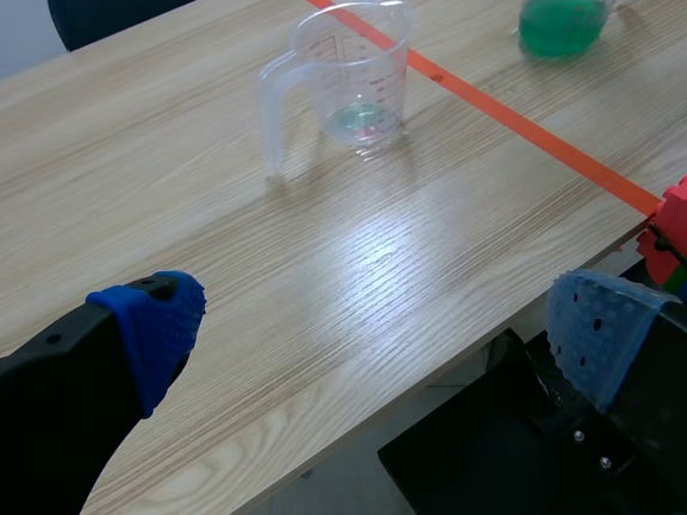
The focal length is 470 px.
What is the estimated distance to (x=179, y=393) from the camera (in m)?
0.287

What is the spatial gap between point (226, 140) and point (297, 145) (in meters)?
0.069

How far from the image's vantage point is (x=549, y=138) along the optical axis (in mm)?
385

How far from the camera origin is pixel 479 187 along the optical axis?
362mm

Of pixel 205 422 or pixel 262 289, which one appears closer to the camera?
pixel 205 422

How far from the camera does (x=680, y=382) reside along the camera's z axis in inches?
3.08

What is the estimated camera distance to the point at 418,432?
48.6 centimetres

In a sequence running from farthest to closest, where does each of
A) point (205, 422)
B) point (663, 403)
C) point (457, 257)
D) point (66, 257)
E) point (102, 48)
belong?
point (102, 48) → point (66, 257) → point (457, 257) → point (205, 422) → point (663, 403)

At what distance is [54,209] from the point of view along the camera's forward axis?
1.338ft

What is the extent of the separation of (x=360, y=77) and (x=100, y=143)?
0.278 m

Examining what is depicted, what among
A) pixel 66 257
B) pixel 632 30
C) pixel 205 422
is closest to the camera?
pixel 205 422

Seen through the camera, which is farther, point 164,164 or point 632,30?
point 632,30

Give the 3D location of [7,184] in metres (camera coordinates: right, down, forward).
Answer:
(-0.318, -0.069, 0.437)

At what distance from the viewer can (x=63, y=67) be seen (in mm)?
565

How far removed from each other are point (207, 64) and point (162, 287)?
49.7 centimetres

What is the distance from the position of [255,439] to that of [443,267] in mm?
164

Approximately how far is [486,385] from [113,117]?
0.485 meters

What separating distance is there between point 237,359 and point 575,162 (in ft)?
0.960

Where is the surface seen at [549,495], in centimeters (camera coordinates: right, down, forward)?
(19.1, 22.2, 42.6)

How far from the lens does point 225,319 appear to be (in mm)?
317

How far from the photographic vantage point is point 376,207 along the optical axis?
36.2cm

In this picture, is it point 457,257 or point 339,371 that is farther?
point 457,257

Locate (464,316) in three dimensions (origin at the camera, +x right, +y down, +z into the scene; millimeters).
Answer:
(77, 38, 296)
